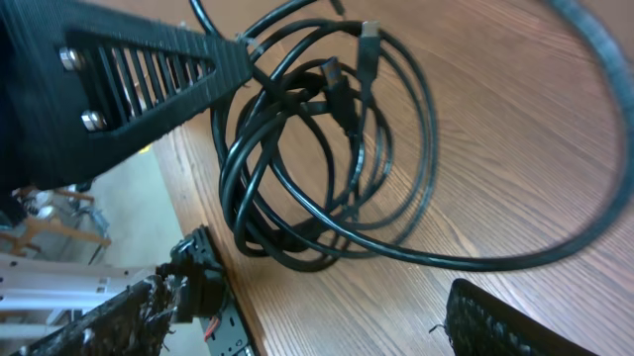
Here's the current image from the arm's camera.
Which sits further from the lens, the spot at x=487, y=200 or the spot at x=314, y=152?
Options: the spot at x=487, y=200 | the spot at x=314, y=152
the spot at x=314, y=152

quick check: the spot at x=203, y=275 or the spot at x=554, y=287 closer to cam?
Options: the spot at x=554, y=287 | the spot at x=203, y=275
the spot at x=554, y=287

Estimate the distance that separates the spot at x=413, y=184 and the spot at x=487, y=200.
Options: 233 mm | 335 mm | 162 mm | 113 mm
113 mm

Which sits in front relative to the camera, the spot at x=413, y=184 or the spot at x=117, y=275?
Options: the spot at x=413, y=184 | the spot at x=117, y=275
the spot at x=117, y=275

